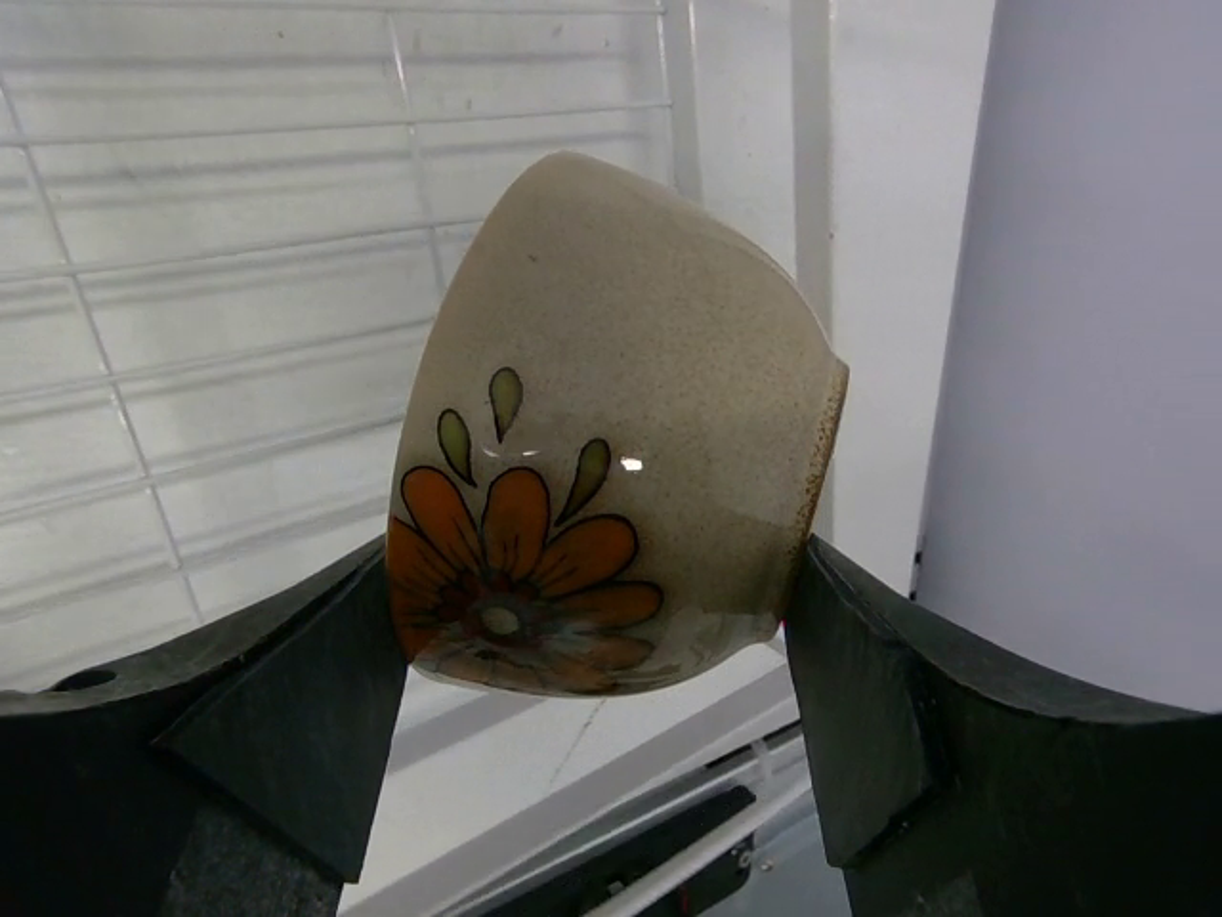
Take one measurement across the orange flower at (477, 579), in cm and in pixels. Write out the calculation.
True span ≈ 3.9 cm
Opposite edges: (390, 579), (617, 579)
Span in pixels = 617 − 390 = 227 px
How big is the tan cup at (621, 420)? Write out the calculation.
True span ≈ 9.1 cm
Opposite edges: (545, 694), (683, 201)
Span in pixels = √((683 − 545)² + (694 − 201)²) = 512 px
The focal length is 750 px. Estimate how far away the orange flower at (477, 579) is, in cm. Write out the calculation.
Depth = focal length × true span / span in pixels = 750 × 3.9 / 227 = 12.9 cm
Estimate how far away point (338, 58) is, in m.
0.222
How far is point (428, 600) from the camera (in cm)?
12.4
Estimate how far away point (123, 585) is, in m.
0.227
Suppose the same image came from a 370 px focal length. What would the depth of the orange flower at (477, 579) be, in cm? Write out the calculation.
Depth = focal length × true span / span in pixels = 370 × 3.9 / 227 = 6.4 cm
